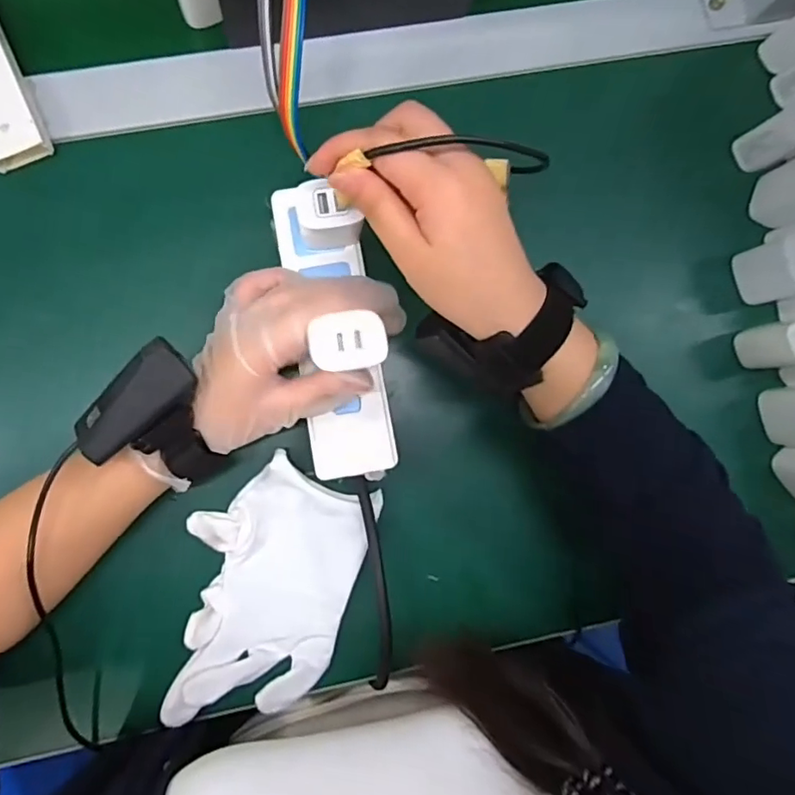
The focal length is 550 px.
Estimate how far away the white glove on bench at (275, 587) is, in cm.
35.7
